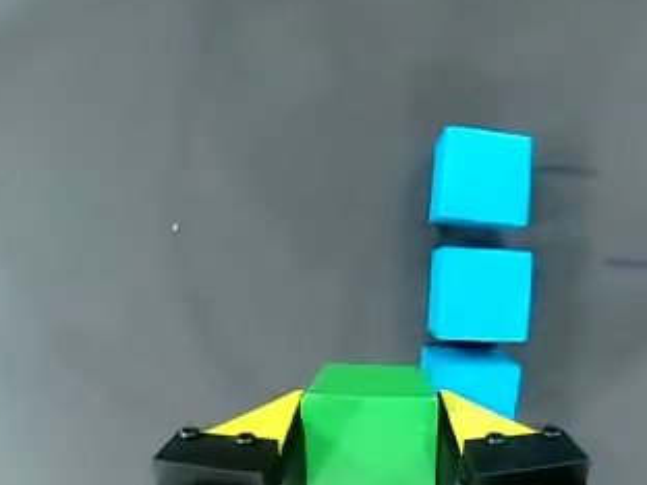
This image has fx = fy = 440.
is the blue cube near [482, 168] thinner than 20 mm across No.
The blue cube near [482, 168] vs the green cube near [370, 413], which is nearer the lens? The green cube.
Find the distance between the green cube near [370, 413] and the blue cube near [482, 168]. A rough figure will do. Roughly 8 cm.
